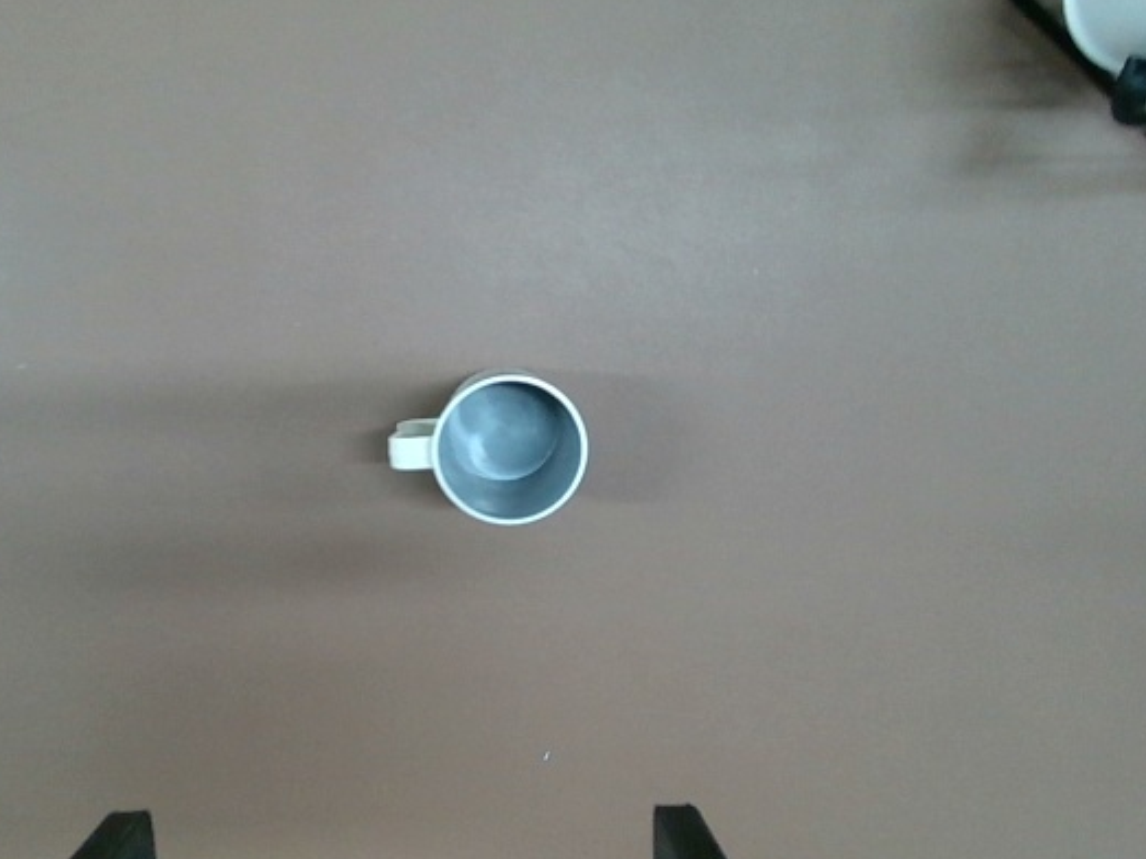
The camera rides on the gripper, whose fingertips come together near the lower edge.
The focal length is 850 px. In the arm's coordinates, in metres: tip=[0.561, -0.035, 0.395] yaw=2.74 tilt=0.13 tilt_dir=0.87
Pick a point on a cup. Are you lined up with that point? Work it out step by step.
Cup: at (505, 448)
Spot straight below the gripper: (461, 469)
Offset right in the picture ~ 0.027 m
Offset up in the picture ~ 0.007 m
Picture right, in the arm's axes = (cos(yaw), sin(yaw)) = (cos(2.74), sin(2.74)) = (-0.920, 0.391)
Picture up, in the arm's axes = (-sin(yaw), cos(yaw)) = (-0.391, -0.920)
Move = offset right * picture right + offset up * picture up = 0.027 * (-0.920, 0.391) + 0.007 * (-0.391, -0.920) = (-0.028, 0.004) m
Target = tip + move = (0.561, -0.035) + (-0.028, 0.004) = (0.533, -0.031) m
Length of the move = sqrt((-0.028)**2 + 0.004**2) = 0.028 m
Lined up (within 0.02 m)? 0.028 >= 0.02, so no
